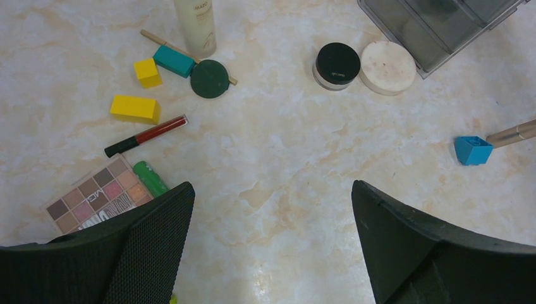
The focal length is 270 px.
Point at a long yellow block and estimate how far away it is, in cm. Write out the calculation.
Position in the image: (134, 108)
Edge pixels: (134, 119), (137, 97)
Apparent size = √((137 - 134)² + (119 - 97)²) = 22 px
Real size ≈ 2.8 cm
Distance = focal length · real size / apparent size = 270 · 2.8 / 22 = 34.4 cm
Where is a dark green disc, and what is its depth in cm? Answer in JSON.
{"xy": [209, 78], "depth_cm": 36.7}
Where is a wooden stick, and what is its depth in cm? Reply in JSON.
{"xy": [155, 38], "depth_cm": 37.9}
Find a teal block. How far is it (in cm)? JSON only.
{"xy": [173, 61], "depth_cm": 36.3}
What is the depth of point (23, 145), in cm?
32.6
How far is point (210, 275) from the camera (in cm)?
31.4
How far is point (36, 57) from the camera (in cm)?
35.6
